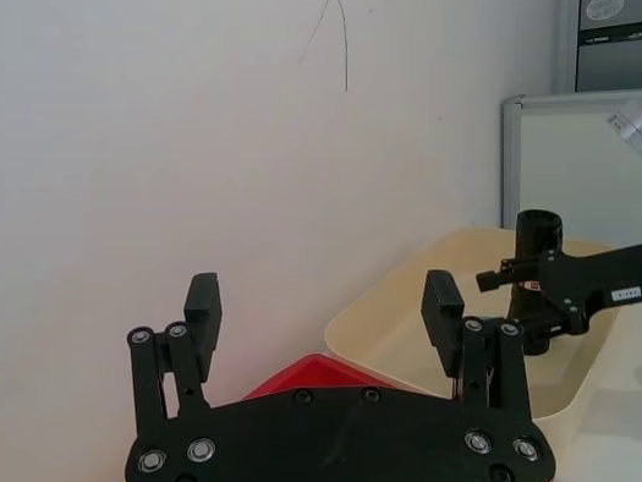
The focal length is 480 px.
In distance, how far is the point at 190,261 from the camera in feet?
1.493

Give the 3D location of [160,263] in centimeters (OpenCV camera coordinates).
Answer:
(-14.4, 2.0, 43.3)

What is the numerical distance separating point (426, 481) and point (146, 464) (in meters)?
0.057

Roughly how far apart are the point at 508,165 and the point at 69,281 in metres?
0.812

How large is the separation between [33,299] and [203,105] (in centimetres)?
21.5

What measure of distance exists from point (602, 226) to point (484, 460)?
0.907 m

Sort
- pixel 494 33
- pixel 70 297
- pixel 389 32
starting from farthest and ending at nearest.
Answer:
pixel 494 33, pixel 389 32, pixel 70 297

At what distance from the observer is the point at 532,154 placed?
89.9 cm

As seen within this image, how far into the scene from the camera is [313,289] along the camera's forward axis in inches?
23.28

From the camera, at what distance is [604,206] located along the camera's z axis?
0.853m

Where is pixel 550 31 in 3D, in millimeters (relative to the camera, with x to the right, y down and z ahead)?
(487, -445, 1021)

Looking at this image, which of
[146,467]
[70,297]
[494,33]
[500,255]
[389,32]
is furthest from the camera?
[494,33]

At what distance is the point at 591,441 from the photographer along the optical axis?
0.428 meters

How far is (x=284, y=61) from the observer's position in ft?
1.648

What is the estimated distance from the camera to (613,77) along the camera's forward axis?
104.5cm

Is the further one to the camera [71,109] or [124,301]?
[124,301]

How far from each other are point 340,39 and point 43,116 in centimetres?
34.2

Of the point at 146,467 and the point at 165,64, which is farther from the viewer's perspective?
the point at 165,64

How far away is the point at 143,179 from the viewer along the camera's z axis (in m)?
0.407

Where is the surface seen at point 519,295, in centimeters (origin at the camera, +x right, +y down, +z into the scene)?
(20.1, 5.5, 49.0)

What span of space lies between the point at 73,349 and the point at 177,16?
0.289 metres

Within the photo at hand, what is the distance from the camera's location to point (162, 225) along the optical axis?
0.428 m
